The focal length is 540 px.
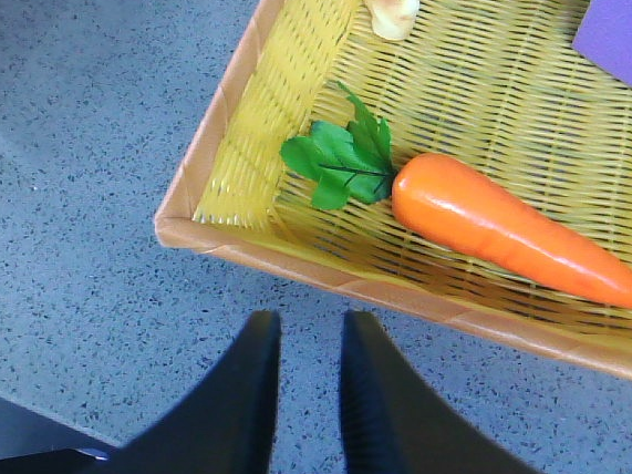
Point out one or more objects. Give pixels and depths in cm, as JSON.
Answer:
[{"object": "carrot", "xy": [514, 233], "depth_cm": 26.5}]

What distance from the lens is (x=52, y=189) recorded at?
316 millimetres

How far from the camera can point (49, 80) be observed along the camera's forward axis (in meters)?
0.342

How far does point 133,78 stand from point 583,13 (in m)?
0.293

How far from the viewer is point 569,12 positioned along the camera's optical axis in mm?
354

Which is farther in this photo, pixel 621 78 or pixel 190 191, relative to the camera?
pixel 621 78

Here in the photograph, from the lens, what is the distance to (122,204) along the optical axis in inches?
12.32

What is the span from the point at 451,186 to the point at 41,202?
0.228 meters

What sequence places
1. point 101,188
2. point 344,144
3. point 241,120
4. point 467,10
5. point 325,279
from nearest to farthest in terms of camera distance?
1. point 325,279
2. point 241,120
3. point 344,144
4. point 101,188
5. point 467,10

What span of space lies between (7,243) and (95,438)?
12.0 centimetres

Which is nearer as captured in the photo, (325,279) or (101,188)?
(325,279)

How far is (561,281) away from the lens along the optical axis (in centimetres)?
26.9

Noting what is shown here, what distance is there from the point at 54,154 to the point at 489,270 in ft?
0.843

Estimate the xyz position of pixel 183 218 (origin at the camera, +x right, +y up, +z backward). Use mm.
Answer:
(-55, 8, -226)

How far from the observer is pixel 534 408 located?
271 mm

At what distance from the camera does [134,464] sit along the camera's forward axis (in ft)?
0.203

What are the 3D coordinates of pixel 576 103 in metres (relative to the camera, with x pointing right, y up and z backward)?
(0.156, 0.080, -0.330)

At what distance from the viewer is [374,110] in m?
0.324
